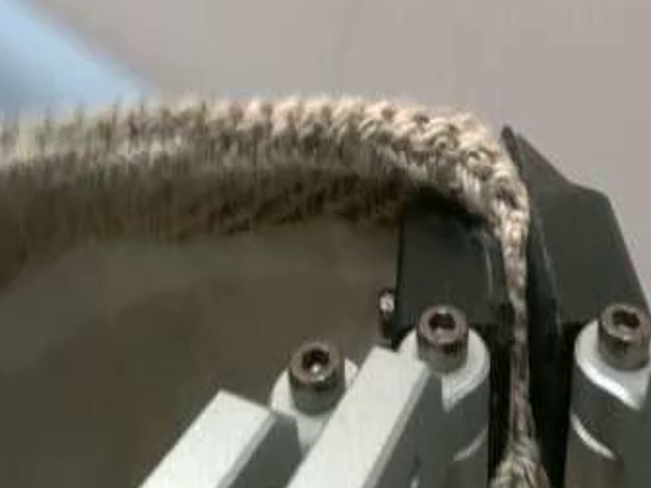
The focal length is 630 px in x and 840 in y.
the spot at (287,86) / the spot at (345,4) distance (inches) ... 3.8
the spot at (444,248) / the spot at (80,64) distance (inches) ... 27.2
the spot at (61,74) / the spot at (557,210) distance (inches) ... 27.2
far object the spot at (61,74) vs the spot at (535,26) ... spot at (61,74)
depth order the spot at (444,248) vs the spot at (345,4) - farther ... spot at (345,4)
